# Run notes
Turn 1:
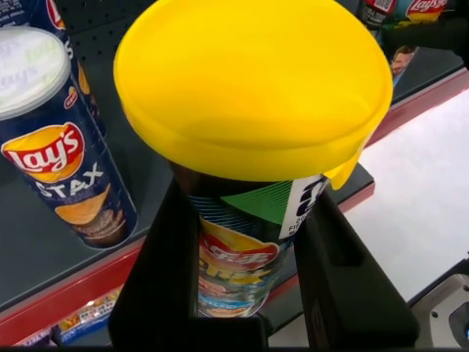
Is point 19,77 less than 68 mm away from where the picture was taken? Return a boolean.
false
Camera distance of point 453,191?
1551 mm
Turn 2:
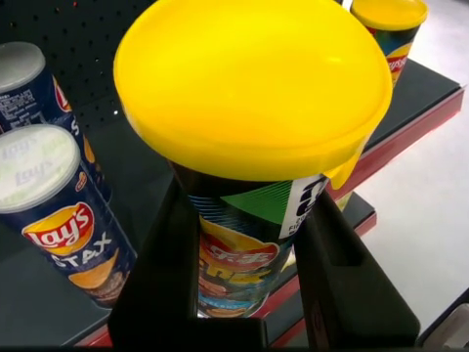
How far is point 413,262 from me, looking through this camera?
1393 mm
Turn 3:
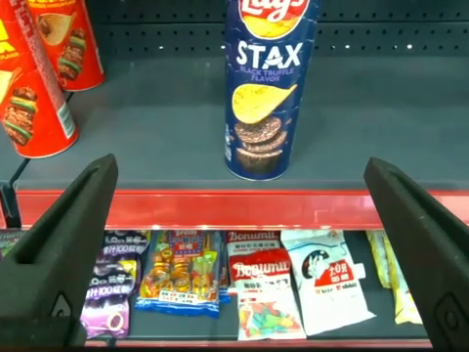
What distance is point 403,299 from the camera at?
632 mm
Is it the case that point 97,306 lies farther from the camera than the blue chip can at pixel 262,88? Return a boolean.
true
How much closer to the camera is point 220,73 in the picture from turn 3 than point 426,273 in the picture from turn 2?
907 mm
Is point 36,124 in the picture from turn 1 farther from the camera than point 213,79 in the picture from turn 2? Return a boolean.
true
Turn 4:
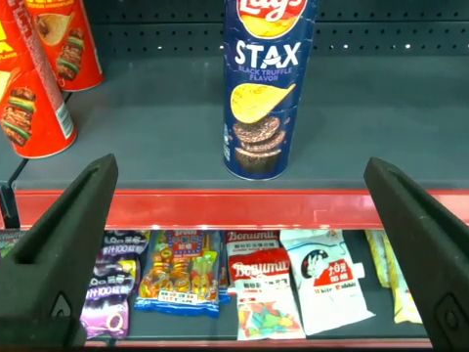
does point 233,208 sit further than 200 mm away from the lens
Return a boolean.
true
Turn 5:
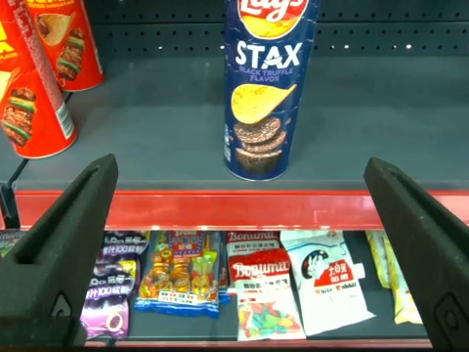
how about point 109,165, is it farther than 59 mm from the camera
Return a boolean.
true
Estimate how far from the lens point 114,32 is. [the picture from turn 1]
459 mm
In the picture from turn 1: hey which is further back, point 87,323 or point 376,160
point 376,160
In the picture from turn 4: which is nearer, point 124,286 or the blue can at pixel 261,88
the blue can at pixel 261,88
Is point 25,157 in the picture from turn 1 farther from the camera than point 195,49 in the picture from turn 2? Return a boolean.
true
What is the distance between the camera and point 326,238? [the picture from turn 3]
690 mm
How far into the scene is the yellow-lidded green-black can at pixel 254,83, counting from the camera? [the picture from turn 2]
64 mm
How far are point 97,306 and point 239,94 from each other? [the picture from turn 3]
545 mm
